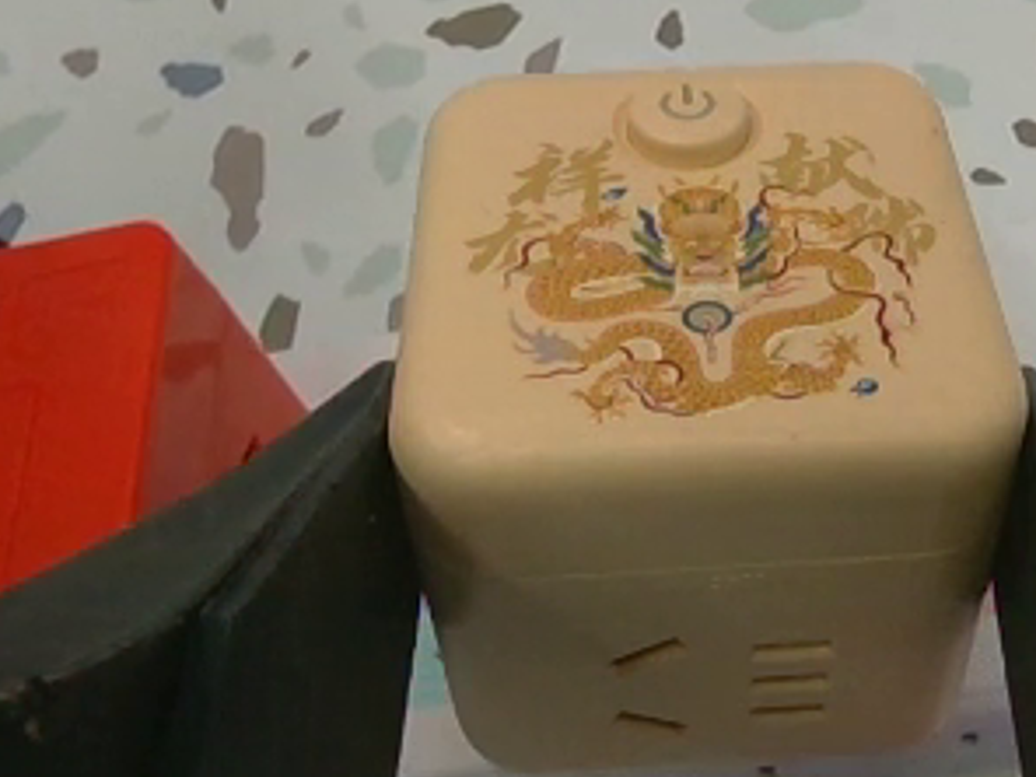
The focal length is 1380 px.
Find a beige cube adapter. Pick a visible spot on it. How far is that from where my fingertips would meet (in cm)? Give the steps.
Where the fingertips would meet: pixel (711, 400), depth ≈ 14.9 cm
Beige cube adapter: pixel (708, 390), depth ≈ 11.7 cm
Ahead = object depth - fingertip depth = 11.7 - 14.9 = -3.2 cm
Right of the fingertips ≈ 0.0 cm
Down from the fingertips ≈ -0.5 cm
Total distance = sqrt(ahead^2 + right^2 + down^2) = sqrt((-3.2)^2 + 0.0^2 + (-0.5)^2) = 3.2 cm
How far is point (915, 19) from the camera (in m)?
0.286
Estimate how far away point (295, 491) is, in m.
0.104
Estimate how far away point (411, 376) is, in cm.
12.0
